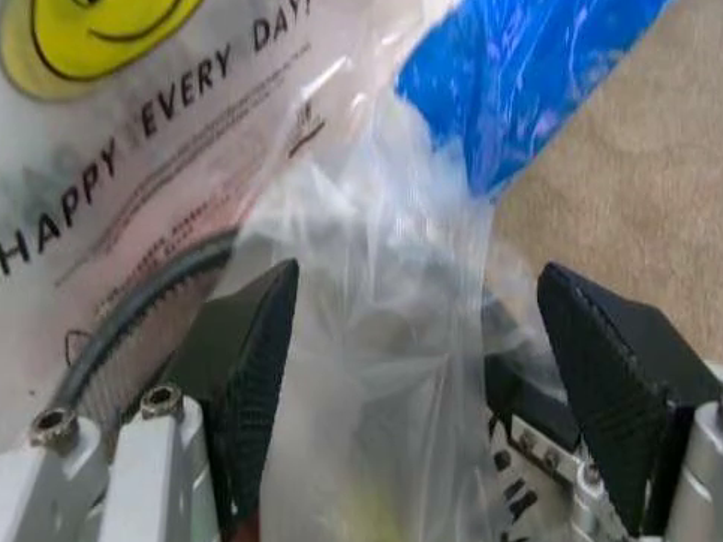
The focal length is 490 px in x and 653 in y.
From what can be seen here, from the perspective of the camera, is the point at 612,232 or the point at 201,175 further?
the point at 612,232

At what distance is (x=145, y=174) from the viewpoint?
284 mm

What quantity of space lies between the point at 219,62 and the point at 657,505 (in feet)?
0.920

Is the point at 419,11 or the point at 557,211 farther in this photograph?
the point at 557,211

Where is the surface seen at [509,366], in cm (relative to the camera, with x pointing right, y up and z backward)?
(6.0, -2.9, -19.2)

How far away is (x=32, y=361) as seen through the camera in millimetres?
266

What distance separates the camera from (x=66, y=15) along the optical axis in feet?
0.719

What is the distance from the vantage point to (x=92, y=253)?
0.270 metres

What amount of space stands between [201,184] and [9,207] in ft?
0.354

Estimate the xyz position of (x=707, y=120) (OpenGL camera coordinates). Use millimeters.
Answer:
(532, 173, -728)

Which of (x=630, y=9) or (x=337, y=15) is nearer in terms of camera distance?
(x=630, y=9)

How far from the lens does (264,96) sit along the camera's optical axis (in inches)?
13.02

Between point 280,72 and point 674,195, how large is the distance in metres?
0.594

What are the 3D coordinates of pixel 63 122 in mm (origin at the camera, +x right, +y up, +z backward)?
(-139, 52, -234)

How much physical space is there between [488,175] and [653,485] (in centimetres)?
10.7

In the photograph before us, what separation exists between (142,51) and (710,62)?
0.884 meters

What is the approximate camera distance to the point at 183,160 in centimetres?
30.1

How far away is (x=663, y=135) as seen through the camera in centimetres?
71.2

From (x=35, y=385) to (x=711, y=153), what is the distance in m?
0.837

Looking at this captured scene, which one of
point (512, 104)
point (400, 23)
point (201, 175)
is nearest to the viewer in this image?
point (512, 104)

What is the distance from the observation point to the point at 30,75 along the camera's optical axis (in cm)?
21.5

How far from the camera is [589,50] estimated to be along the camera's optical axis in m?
0.179

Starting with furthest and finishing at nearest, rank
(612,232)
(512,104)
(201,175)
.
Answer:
1. (612,232)
2. (201,175)
3. (512,104)
